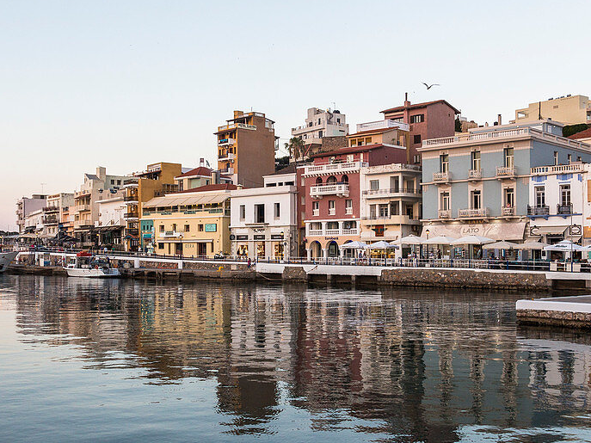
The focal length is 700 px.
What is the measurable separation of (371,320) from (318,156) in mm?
44908

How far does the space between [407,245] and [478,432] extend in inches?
2135

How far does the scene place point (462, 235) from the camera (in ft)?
206

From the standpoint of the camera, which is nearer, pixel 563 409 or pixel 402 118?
pixel 563 409

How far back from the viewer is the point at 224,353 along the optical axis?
23.1 metres

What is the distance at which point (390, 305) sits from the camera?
4093 cm

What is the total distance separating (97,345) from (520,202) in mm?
43763

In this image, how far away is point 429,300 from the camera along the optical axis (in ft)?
145

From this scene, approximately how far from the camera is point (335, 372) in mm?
19476

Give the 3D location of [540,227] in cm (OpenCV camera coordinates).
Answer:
(1977, 52, 5790)

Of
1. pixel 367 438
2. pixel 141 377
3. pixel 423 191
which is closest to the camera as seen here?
pixel 367 438

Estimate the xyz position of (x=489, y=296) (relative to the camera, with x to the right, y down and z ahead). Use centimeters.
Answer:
(1278, 496, 4685)

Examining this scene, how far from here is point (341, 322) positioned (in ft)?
107

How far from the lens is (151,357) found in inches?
865

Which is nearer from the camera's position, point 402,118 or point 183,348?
point 183,348

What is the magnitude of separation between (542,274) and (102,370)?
37.5 metres

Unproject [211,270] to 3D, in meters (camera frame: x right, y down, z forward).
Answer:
(-8.59, 5.00, 70.34)

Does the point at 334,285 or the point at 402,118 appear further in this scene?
the point at 402,118

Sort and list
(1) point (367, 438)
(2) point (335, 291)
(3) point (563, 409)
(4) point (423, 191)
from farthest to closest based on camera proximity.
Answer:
1. (4) point (423, 191)
2. (2) point (335, 291)
3. (3) point (563, 409)
4. (1) point (367, 438)

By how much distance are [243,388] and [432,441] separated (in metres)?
5.98

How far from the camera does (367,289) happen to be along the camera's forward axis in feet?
181

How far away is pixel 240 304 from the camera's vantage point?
42.5 m

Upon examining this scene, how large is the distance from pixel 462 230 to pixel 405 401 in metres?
48.7
